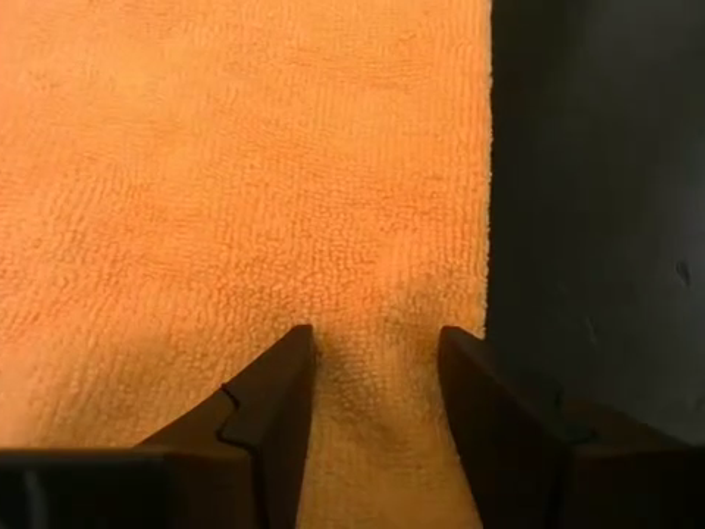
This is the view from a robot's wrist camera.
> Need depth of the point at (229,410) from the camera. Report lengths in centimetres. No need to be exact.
About 7 centimetres
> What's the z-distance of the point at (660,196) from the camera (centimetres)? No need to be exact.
About 12 centimetres
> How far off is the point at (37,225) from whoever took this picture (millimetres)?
About 110 millimetres
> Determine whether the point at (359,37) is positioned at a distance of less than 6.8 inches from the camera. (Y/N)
Y
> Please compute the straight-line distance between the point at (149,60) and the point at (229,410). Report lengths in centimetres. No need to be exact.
About 10 centimetres
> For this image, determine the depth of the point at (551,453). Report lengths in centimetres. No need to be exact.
About 6 centimetres
